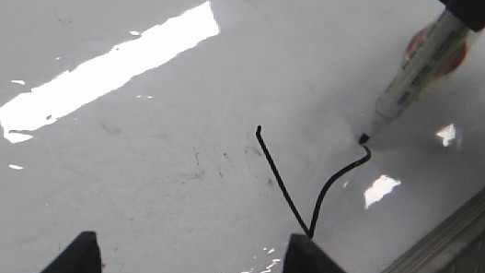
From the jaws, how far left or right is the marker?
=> 0.127 meters right
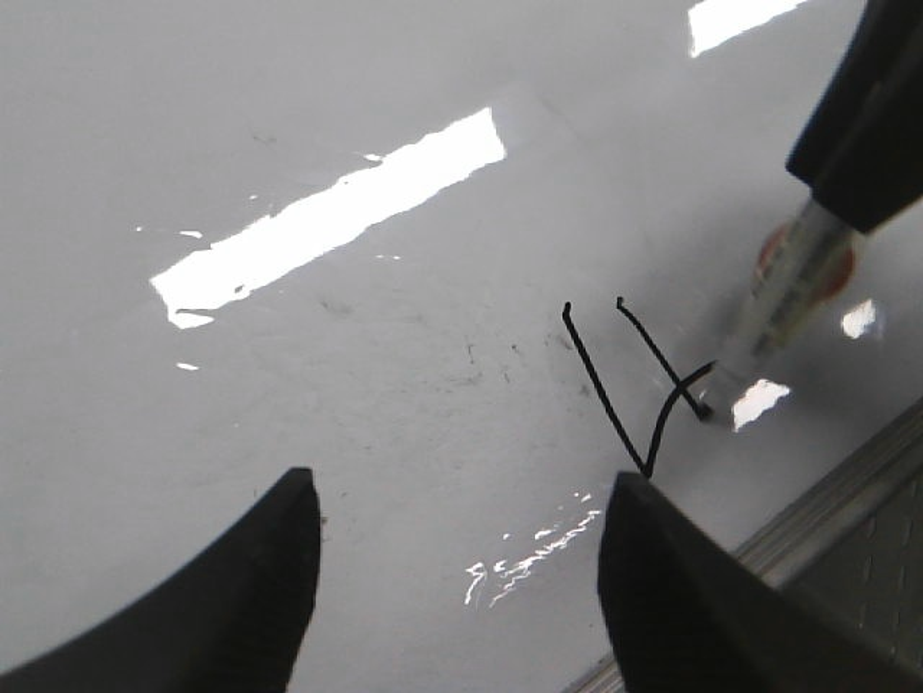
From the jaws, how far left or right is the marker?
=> 0.109 meters right
